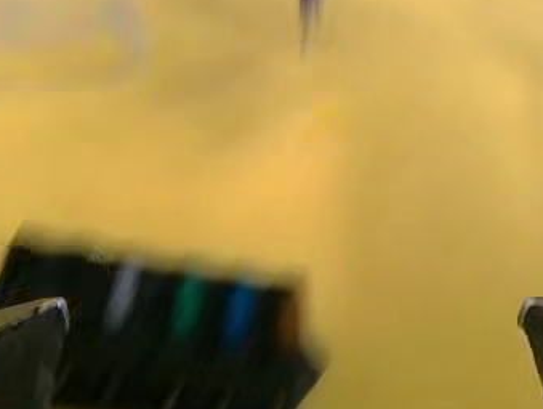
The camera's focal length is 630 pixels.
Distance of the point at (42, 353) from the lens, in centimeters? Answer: 8.7 cm.
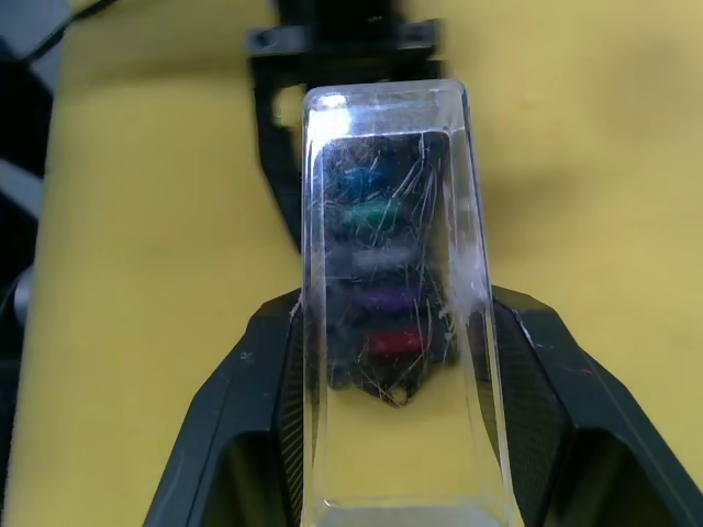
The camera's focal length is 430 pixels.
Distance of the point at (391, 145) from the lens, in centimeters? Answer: 9.9 cm.
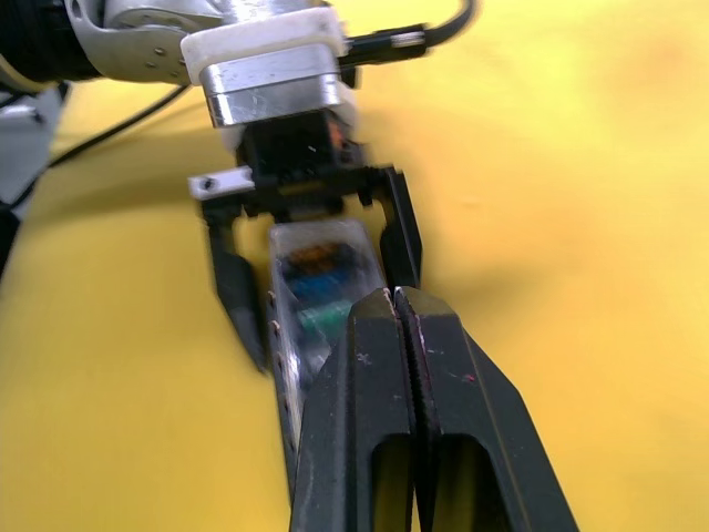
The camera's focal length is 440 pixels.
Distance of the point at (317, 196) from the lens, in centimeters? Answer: 19.7 cm.
